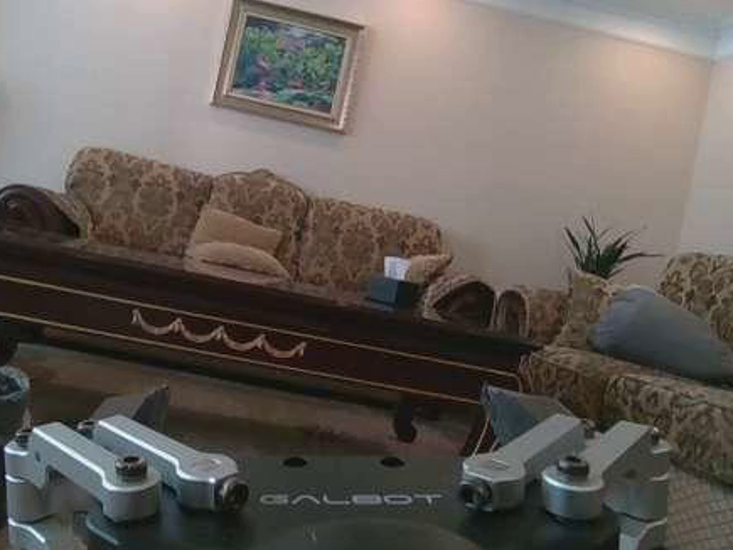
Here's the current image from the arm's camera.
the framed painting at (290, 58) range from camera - 391 centimetres.
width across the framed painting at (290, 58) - 78 centimetres.
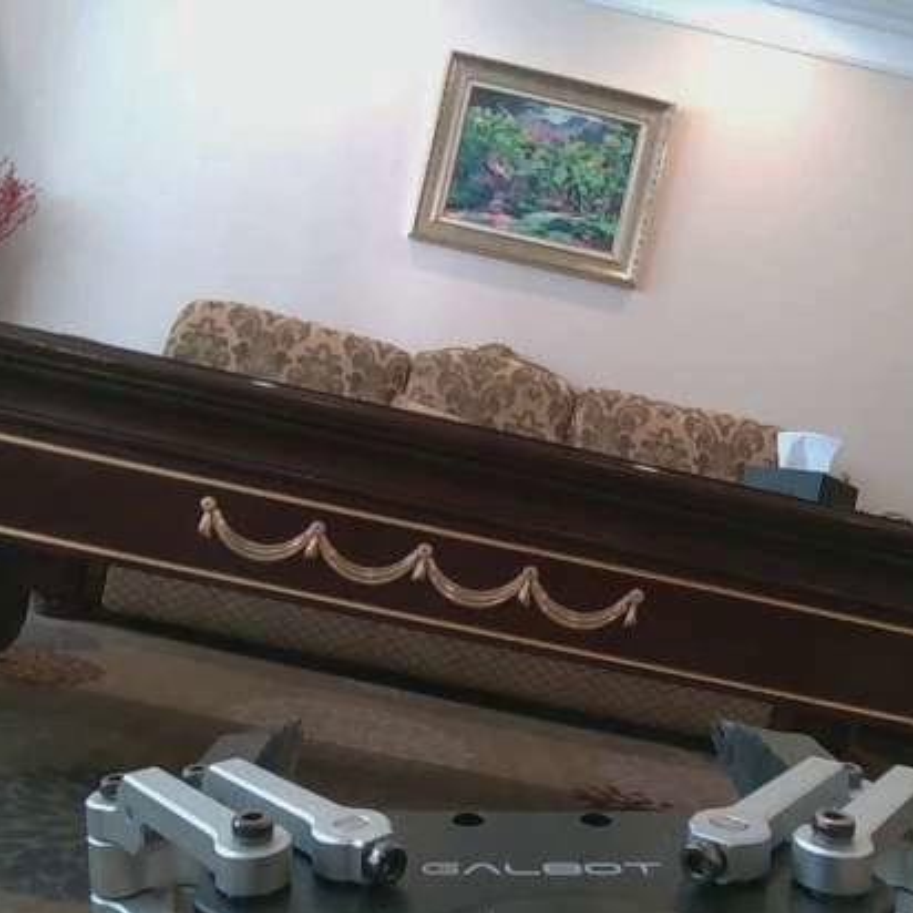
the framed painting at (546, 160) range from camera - 304 centimetres.
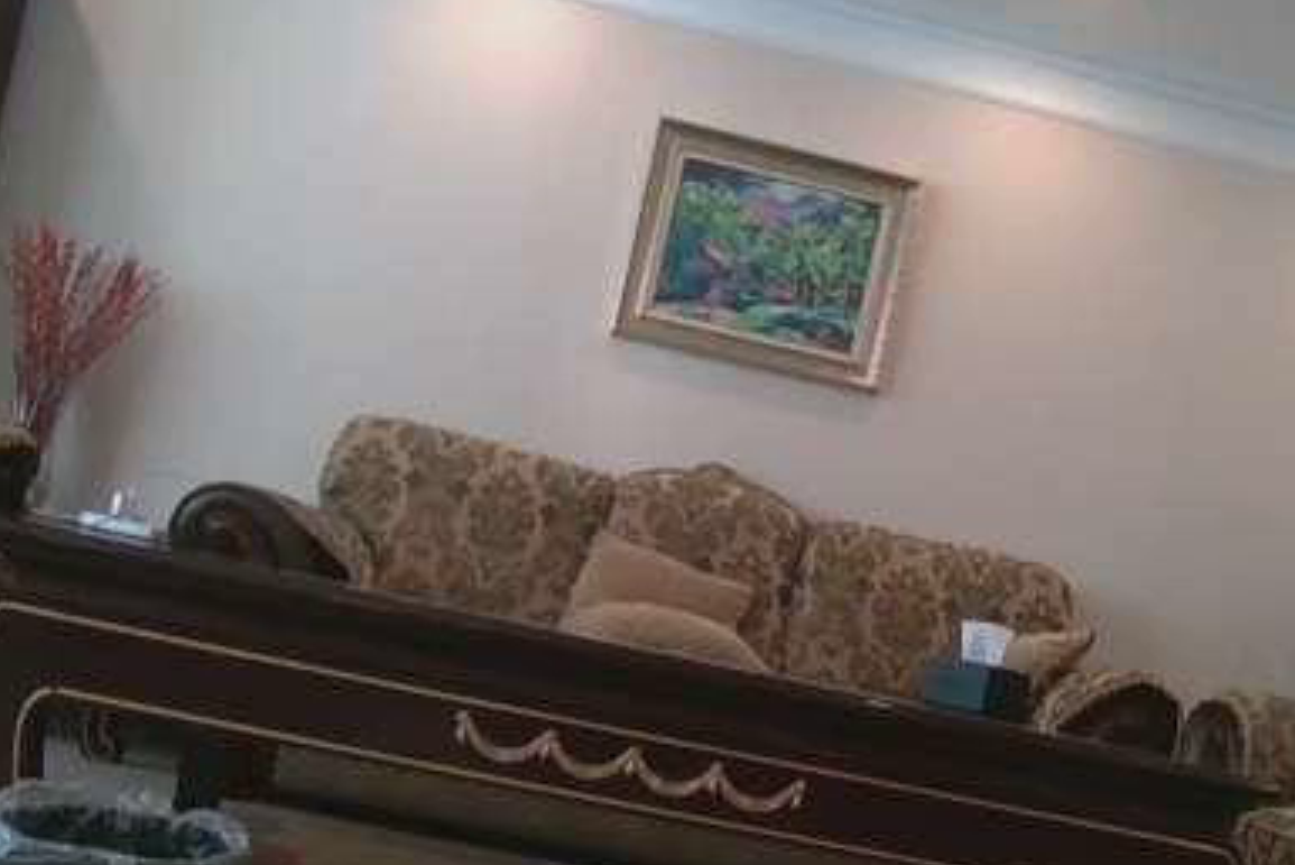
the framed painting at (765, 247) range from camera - 392 centimetres.
